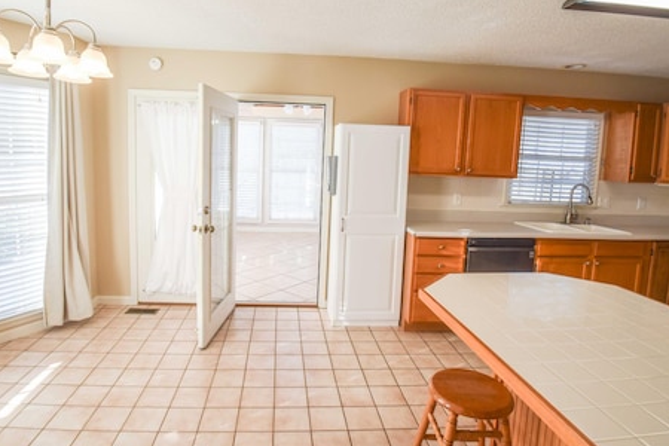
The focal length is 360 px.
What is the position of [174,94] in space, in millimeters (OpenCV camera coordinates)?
(-1511, -1210, 3110)

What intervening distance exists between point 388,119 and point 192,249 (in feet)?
7.60

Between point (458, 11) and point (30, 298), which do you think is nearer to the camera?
point (458, 11)

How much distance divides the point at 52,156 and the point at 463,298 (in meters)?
3.10

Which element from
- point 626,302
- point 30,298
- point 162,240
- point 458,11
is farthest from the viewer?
point 162,240

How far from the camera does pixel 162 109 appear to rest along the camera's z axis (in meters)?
3.14

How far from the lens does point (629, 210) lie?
13.3 feet

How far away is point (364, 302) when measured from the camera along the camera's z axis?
3293mm

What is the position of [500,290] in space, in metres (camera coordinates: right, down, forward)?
(0.80, 0.32, 1.89)

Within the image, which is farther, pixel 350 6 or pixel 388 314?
pixel 388 314

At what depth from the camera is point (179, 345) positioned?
2.80m

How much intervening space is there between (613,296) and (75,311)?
373cm

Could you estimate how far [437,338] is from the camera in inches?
128

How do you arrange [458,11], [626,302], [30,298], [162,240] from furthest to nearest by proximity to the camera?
[162,240], [30,298], [458,11], [626,302]

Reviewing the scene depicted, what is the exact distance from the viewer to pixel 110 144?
314 centimetres

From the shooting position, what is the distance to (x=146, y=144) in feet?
10.5

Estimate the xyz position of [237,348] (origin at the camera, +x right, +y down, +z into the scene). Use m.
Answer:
(-0.79, 0.97, 2.83)

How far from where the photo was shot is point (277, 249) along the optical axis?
5883 millimetres

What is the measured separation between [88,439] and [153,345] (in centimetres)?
94

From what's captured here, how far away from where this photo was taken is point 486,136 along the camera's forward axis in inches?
132

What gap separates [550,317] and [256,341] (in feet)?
7.00

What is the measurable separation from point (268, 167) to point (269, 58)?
11.7 ft

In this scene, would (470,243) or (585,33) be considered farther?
(470,243)
